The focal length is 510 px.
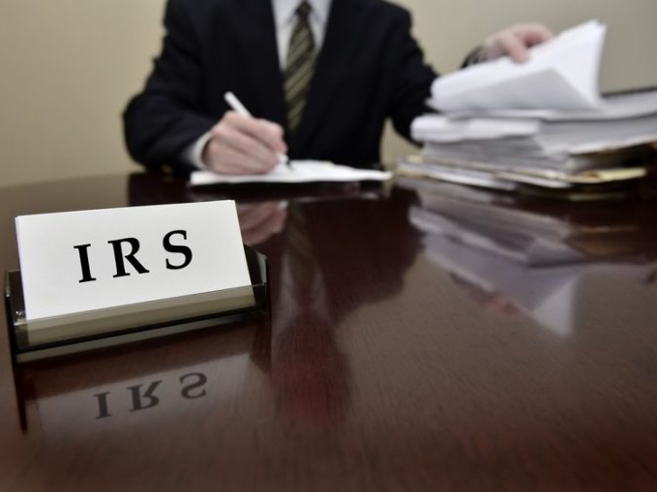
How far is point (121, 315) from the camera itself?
0.74 ft

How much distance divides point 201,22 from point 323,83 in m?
0.32

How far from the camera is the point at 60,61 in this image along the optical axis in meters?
1.52

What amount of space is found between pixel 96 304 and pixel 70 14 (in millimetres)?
1581

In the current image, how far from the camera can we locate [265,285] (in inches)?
9.8

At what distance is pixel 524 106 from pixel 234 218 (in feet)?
1.91

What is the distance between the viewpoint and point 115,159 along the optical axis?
1.66 meters

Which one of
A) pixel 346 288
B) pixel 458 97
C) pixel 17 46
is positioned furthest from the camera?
pixel 17 46

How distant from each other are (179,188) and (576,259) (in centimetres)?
58

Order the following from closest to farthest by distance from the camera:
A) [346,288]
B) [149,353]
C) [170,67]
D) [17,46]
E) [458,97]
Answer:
[149,353] < [346,288] < [458,97] < [170,67] < [17,46]

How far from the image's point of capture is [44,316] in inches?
8.3

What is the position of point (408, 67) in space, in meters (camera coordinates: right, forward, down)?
(0.21, 1.34, -0.47)

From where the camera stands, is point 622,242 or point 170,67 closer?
point 622,242

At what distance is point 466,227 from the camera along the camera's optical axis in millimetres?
473

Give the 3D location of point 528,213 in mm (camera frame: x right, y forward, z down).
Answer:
(218, 547, -36)

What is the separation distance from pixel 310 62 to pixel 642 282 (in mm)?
1094

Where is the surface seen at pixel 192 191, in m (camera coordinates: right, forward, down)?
(-0.19, 0.72, -0.08)

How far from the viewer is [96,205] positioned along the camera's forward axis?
23.8 inches

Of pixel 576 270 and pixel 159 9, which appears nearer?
pixel 576 270

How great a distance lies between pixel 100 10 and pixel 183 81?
1.76 ft

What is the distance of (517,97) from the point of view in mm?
693

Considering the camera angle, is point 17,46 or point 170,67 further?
point 17,46

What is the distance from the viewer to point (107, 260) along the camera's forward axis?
0.22 meters
